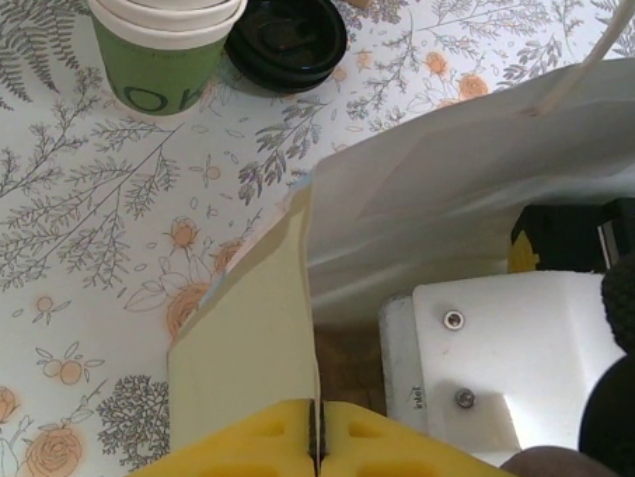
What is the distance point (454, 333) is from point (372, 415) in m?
0.07

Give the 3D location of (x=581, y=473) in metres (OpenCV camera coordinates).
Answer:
(0.033, 0.029, 0.068)

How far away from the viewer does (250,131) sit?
388 mm

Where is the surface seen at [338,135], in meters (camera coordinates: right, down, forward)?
(0.016, -0.077, 0.409)

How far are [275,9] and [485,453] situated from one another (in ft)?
1.16

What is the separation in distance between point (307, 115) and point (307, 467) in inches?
14.10

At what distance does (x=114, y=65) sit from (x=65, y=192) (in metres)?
0.09

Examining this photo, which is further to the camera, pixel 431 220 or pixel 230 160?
pixel 230 160

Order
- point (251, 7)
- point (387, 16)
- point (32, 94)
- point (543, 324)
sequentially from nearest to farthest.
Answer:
1. point (543, 324)
2. point (32, 94)
3. point (251, 7)
4. point (387, 16)

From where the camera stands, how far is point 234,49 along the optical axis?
370mm

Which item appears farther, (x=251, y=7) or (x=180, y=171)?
(x=251, y=7)

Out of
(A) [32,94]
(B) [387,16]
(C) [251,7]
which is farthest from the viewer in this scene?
(B) [387,16]

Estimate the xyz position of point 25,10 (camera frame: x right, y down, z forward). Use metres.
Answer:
(-0.200, -0.156, 0.365)

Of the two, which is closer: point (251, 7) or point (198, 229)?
point (198, 229)

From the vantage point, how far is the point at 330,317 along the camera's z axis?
11.43 inches

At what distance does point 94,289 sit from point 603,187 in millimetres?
271

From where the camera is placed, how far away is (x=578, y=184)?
18.9 centimetres

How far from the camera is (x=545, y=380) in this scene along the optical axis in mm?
142

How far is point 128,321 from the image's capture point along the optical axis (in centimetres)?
32.2

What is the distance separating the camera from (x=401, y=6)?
0.47 metres

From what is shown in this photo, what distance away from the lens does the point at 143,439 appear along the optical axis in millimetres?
305

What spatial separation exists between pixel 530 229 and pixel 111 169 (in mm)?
261

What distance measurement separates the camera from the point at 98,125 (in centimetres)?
35.5
